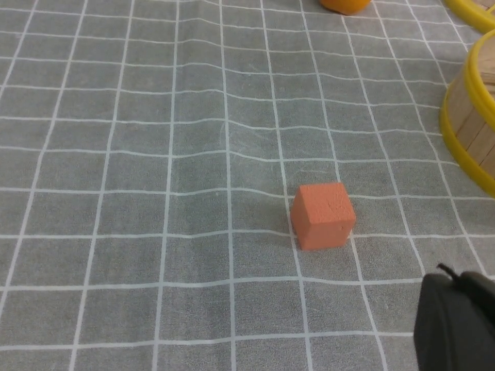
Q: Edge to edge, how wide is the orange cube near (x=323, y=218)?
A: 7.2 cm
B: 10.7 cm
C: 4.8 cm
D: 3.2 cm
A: C: 4.8 cm
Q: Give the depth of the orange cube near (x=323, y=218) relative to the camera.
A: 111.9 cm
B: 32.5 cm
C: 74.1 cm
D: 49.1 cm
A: B: 32.5 cm
